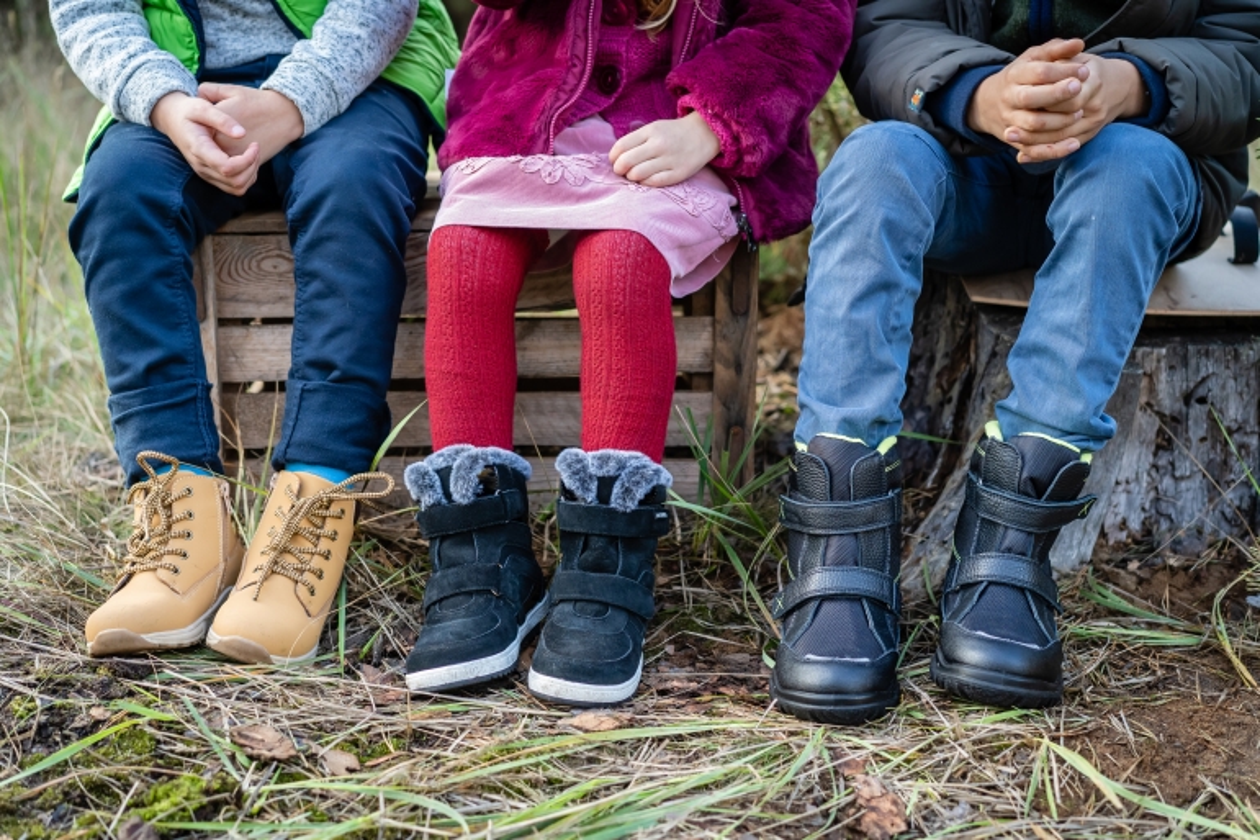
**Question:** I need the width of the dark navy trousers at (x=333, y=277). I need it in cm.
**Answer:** Best guess: 27.4 cm.

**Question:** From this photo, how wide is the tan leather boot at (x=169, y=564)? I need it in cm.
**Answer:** It's about 7.1 cm across.

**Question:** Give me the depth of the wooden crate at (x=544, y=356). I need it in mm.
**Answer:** Its depth is about 1242 mm.

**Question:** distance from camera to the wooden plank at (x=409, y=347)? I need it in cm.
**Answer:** It's 124.0 cm away.

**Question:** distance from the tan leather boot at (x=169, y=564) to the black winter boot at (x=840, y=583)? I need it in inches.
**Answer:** Around 16.9 in.

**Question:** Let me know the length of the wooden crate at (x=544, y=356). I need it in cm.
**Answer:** 41.6 cm or so.

